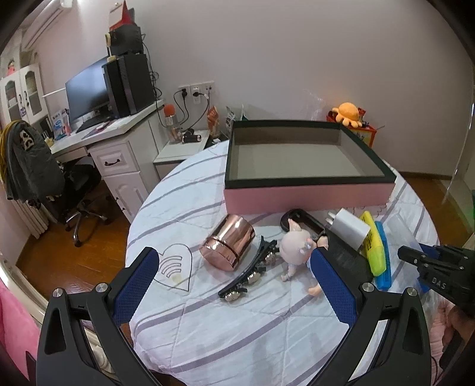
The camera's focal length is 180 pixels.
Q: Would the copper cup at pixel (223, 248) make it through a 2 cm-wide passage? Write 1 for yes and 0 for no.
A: 0
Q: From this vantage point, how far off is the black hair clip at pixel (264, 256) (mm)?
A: about 194 mm
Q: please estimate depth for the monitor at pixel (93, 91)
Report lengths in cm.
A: about 85.6 cm
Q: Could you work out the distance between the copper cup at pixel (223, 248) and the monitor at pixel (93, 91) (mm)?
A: about 1438 mm
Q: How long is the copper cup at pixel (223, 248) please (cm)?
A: about 6.2 cm
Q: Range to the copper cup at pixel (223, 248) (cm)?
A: about 18.0 cm
